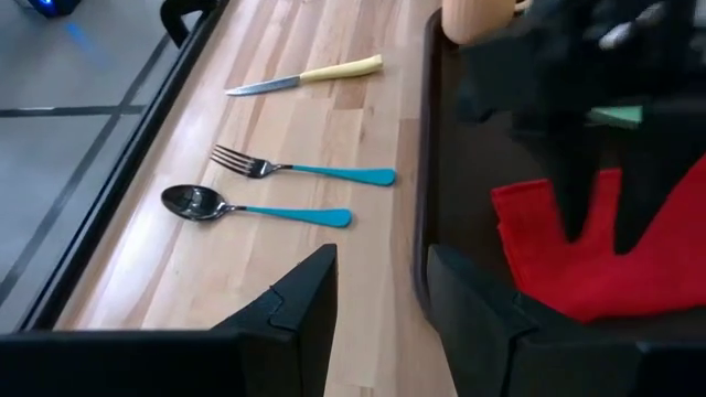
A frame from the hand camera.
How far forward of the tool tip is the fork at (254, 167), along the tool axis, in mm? 291 mm.
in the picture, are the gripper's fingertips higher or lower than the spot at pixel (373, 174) Lower.
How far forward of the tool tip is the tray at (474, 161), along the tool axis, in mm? 248 mm.
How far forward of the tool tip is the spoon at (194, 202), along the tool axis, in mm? 248 mm.
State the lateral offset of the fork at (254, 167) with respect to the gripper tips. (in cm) Left by 12.4 cm.
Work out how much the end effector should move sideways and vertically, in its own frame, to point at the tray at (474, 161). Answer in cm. Right by 10.6 cm, down by 2.7 cm.
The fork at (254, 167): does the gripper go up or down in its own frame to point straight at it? Down.
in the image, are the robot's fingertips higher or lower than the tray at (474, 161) Lower.
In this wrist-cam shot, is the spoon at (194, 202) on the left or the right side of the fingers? Left.
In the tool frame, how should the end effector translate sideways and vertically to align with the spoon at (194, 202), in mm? Left by 177 mm, down by 70 mm.
